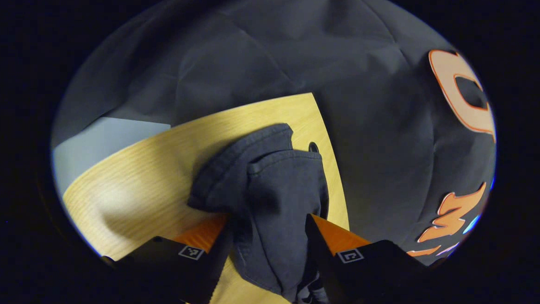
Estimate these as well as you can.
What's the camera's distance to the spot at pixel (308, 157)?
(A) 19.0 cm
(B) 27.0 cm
(B)

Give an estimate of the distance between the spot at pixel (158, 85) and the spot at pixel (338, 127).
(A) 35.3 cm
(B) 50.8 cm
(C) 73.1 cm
(C)

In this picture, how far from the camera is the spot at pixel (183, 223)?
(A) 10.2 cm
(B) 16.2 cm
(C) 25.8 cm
(A)

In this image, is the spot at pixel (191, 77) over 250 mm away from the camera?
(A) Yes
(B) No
(A)

